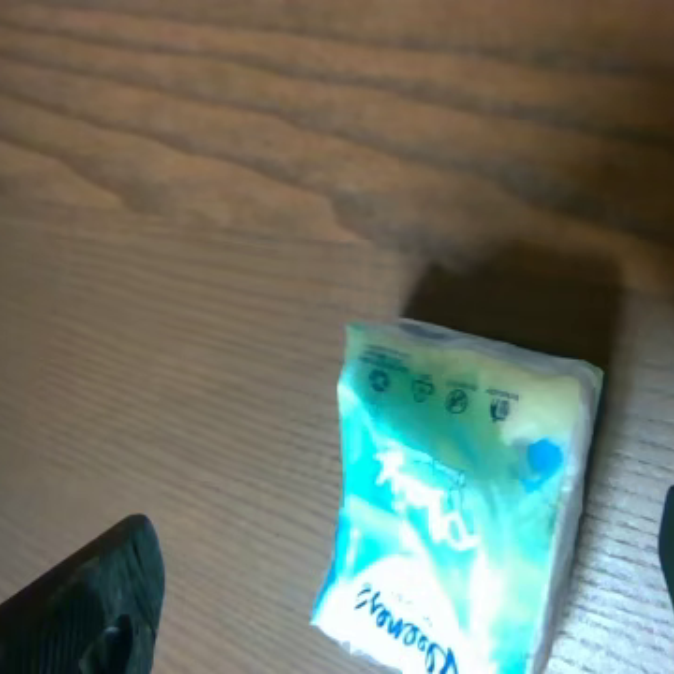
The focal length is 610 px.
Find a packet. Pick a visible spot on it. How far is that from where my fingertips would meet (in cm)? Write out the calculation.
Where the fingertips would meet: at (392, 557), depth ≈ 9.5 cm
Packet: at (467, 409), depth ≈ 11.3 cm
Ahead = object depth - fingertip depth = 11.3 - 9.5 = 1.8 cm
Right of the fingertips ≈ 1.4 cm
Down from the fingertips ≈ -2.1 cm
Straight-line distance = √(ahead² + right² + down²) = √(1.8² + 1.4² + (-2.1)²) = 3.1 cm
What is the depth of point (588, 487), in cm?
13.5
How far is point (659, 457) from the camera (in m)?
0.127
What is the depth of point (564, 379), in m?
0.108
